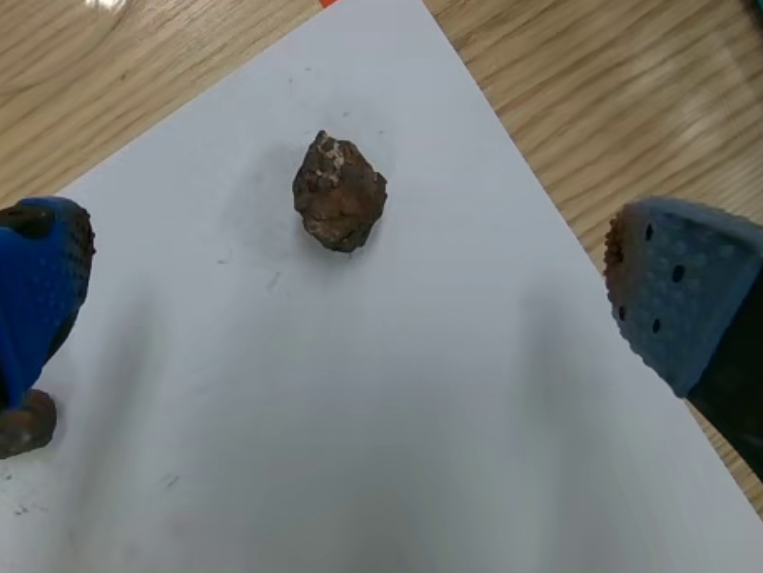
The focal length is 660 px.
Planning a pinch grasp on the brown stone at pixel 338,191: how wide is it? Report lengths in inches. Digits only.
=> 0.9
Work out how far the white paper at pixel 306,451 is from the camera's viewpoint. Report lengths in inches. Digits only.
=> 6.5
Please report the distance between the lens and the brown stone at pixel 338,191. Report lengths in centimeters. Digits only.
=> 14.3
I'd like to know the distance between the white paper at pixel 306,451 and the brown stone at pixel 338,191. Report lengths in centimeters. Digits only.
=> 6.9
